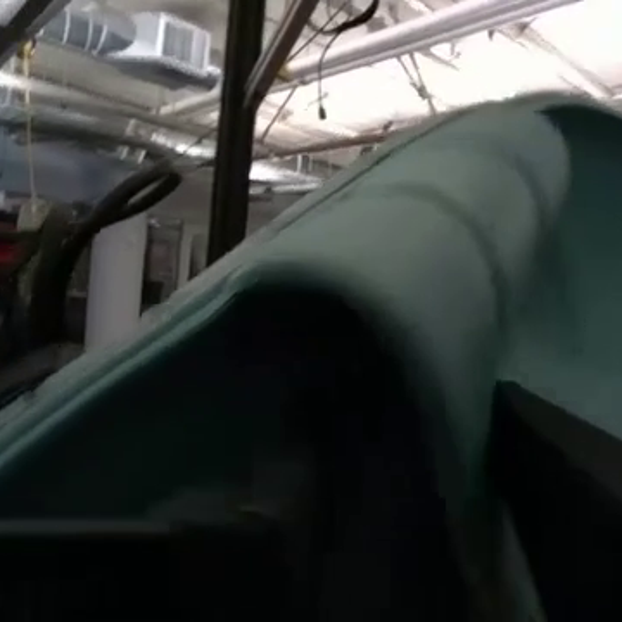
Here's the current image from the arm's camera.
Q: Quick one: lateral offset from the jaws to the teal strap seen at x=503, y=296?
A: 1.4 cm right or so.
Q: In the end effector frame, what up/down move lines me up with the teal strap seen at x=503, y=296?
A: Jog 2.5 cm up.
